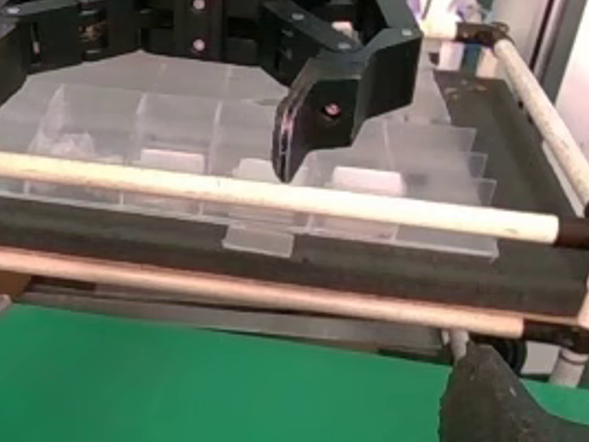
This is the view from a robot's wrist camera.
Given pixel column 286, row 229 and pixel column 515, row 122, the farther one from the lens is pixel column 515, row 122.
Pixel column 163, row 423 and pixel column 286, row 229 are 37.0 cm apart.
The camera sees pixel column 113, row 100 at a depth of 118.6 cm.
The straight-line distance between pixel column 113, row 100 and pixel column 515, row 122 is 53.6 cm.
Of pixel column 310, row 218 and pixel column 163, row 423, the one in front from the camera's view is pixel column 163, row 423.
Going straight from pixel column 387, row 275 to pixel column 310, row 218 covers 10.0 cm.
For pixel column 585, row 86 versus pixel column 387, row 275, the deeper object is pixel column 585, row 86.
